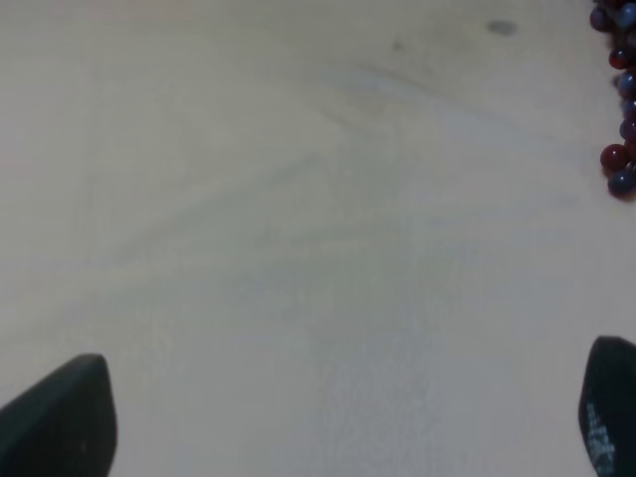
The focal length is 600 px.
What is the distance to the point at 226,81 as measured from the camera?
1.602ft

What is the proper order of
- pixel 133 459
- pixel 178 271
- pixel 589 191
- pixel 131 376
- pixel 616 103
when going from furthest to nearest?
1. pixel 616 103
2. pixel 589 191
3. pixel 178 271
4. pixel 131 376
5. pixel 133 459

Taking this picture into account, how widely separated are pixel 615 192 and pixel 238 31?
1.068 ft

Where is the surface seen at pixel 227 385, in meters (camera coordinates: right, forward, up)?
(-0.053, 0.357, -0.088)

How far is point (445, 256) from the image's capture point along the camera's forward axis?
0.404m

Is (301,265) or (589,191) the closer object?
(301,265)

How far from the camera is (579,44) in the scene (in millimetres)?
513

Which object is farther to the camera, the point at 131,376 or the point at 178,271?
the point at 178,271

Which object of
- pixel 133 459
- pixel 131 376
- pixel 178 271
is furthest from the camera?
pixel 178 271

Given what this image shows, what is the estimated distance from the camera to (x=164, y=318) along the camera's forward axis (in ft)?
1.245

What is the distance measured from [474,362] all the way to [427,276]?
0.062 meters

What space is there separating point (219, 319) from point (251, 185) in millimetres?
105

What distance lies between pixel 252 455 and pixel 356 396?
2.64 inches

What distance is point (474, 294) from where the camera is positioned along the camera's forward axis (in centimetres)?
38.9

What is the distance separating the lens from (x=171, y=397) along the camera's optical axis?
1.159ft

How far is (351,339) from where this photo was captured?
37.2 centimetres

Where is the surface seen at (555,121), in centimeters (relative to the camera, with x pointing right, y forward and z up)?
(18.2, 46.7, 8.7)

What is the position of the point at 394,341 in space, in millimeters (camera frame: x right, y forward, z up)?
(47, 372, -65)

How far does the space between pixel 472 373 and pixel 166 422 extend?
0.180 metres

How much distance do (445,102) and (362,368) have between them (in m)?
0.229

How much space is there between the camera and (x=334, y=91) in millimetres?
483

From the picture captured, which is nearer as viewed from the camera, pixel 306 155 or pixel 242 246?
pixel 242 246

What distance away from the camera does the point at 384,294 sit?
38.9 centimetres
